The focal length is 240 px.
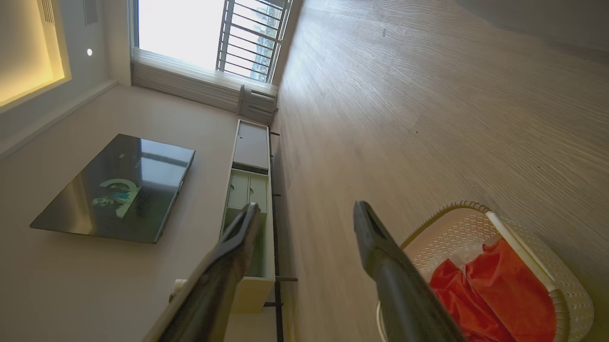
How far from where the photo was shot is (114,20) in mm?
2952

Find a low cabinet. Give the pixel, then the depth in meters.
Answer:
(250, 151), 2.258 meters

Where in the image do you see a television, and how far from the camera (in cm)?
(114, 190), 179.6 cm

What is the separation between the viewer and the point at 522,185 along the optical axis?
0.420 meters

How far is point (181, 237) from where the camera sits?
5.769 feet

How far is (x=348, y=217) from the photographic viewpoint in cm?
100.5

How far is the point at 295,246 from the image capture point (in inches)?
64.23

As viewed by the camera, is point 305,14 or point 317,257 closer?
point 317,257

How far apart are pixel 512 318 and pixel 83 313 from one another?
5.975 feet

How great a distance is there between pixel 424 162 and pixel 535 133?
261 mm

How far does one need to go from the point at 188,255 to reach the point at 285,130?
60.70 inches

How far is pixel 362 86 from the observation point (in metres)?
1.091

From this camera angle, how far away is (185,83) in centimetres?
338.9

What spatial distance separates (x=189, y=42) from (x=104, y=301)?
3.423 meters

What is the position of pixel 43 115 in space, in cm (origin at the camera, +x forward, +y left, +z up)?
(234.3, 272.5, 57.6)

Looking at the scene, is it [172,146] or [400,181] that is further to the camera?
[172,146]

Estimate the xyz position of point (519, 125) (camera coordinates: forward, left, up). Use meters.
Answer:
(0.441, -0.414, 0.087)

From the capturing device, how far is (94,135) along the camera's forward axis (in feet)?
7.669

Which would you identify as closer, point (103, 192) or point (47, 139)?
point (103, 192)
